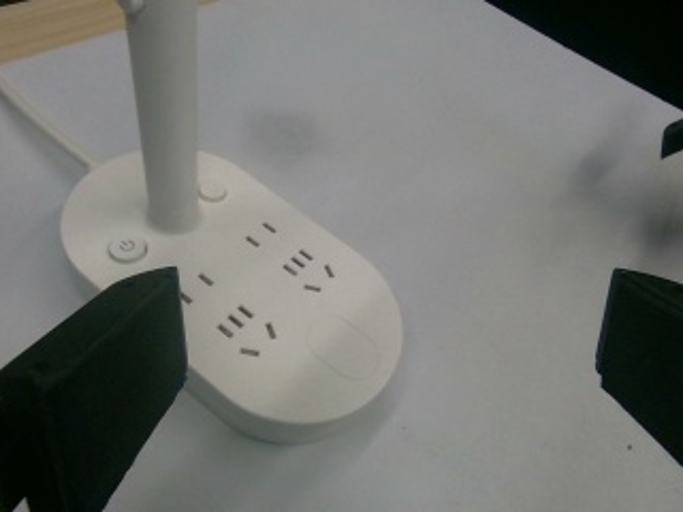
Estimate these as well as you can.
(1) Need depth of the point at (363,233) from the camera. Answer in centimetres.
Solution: about 29.1 cm
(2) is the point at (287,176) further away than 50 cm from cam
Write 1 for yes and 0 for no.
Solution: 0
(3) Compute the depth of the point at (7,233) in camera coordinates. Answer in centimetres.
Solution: about 23.4 cm
